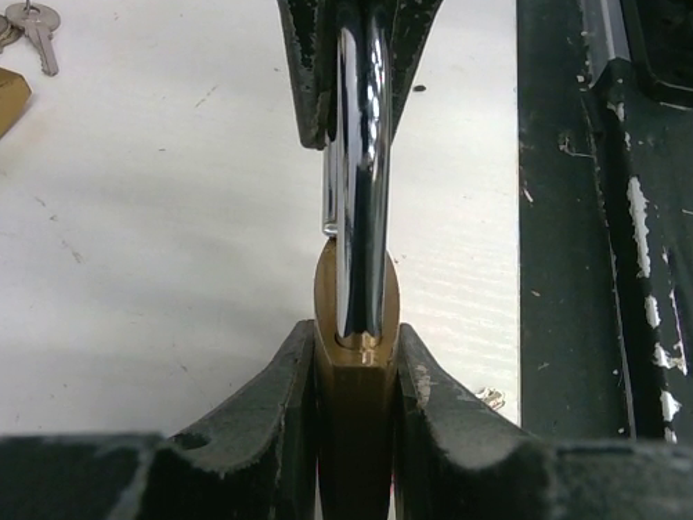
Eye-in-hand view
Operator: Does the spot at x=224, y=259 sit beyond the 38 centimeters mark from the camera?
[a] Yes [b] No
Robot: [b] No
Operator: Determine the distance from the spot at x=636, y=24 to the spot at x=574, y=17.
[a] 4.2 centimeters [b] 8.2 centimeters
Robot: [a] 4.2 centimeters
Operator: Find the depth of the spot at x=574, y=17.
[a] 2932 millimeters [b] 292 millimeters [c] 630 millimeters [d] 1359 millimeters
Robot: [b] 292 millimeters
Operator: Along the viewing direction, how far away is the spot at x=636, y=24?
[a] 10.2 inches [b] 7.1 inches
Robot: [a] 10.2 inches
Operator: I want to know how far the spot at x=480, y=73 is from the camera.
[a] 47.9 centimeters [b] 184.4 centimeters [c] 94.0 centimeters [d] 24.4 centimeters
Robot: [d] 24.4 centimeters
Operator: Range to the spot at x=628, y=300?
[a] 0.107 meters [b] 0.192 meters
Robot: [b] 0.192 meters
